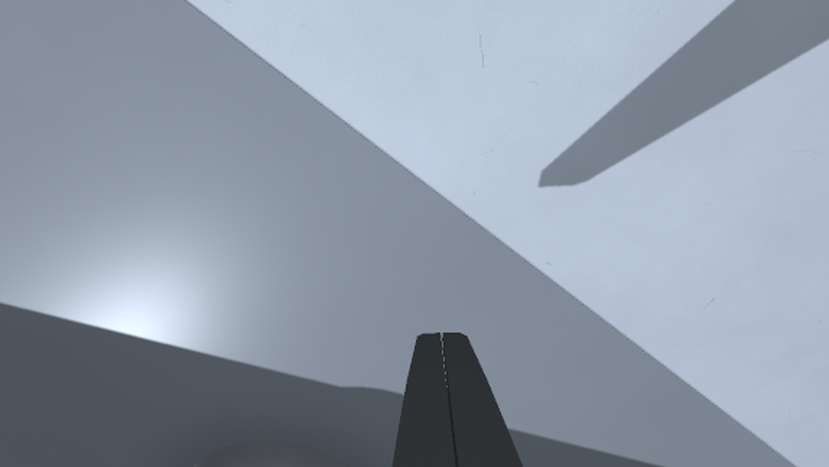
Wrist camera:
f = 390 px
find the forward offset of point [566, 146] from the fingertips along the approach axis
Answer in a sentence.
Moving straight along its axis, the tool tip reaches the level of point [566, 146] after 1.6 inches.
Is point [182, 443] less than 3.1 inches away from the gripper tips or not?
No.
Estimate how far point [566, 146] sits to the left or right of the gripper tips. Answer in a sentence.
For the fingers to line up with point [566, 146], the hand should shift 1.6 inches right.
